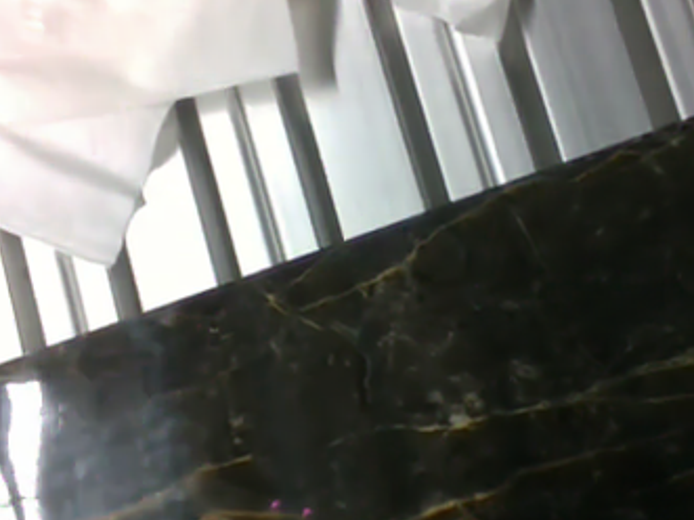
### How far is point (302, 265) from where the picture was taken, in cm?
33.4 centimetres.

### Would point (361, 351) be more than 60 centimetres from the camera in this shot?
No.

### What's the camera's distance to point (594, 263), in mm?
304 millimetres.

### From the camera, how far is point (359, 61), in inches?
13.3 inches.

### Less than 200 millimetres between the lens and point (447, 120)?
No.

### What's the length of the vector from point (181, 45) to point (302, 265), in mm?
91 millimetres.

